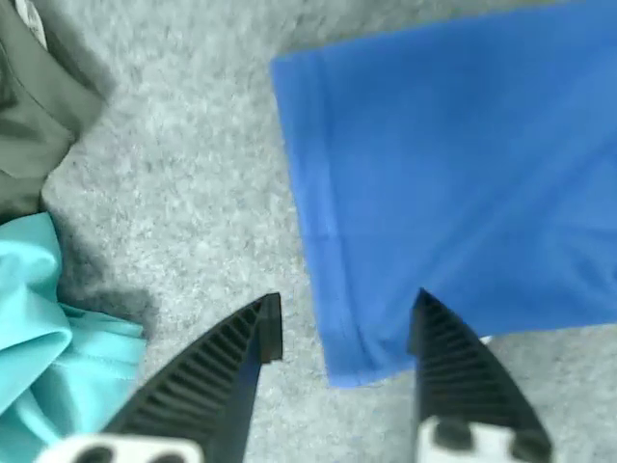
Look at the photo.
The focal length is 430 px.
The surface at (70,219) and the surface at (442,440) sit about 18.3cm from each other.
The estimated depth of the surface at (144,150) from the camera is 18.8cm.
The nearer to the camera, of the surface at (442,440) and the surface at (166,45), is the surface at (442,440).
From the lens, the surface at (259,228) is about 19.9cm away.
